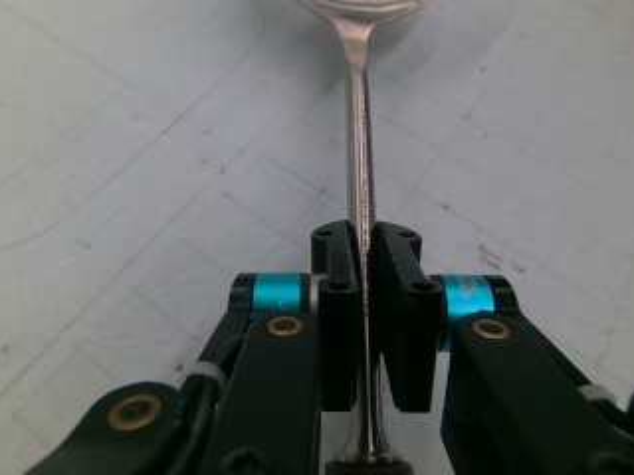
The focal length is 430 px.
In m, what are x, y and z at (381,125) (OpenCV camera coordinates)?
(0.023, -0.040, 0.154)

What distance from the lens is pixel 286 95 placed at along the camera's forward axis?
0.157 metres

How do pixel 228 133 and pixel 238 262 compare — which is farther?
pixel 228 133

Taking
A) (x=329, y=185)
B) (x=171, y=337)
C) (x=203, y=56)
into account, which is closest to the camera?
(x=171, y=337)

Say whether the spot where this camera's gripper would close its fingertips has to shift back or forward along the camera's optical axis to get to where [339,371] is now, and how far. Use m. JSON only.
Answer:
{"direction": "back", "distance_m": 0.037}

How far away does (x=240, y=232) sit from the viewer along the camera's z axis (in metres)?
0.132

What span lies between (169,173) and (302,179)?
43 mm

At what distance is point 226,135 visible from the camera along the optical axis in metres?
0.147

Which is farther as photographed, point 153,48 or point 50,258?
point 153,48

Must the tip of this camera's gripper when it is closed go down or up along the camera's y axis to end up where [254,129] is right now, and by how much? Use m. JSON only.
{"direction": "up", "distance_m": 0.045}

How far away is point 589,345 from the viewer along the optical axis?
0.124m

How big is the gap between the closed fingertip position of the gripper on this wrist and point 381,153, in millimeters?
52

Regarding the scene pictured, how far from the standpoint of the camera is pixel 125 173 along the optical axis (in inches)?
5.44

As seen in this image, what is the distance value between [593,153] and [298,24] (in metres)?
0.124

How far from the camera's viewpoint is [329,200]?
0.139 metres

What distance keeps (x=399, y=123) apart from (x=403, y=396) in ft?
0.341

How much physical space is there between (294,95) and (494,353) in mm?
122

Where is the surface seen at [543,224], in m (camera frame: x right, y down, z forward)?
(0.075, -0.004, 0.140)

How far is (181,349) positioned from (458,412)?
0.076 meters

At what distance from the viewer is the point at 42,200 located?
0.132 metres

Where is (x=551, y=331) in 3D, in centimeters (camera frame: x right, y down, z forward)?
(6.9, 2.8, 12.5)

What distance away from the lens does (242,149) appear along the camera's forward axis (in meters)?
0.145

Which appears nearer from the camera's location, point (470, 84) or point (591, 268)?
point (591, 268)

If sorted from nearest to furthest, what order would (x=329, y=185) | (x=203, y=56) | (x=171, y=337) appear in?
(x=171, y=337) < (x=329, y=185) < (x=203, y=56)

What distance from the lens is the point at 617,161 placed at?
6.09 inches

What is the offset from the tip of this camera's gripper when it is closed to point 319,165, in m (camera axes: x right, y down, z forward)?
(-0.010, -0.032, 0.031)

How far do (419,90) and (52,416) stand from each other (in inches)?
6.12
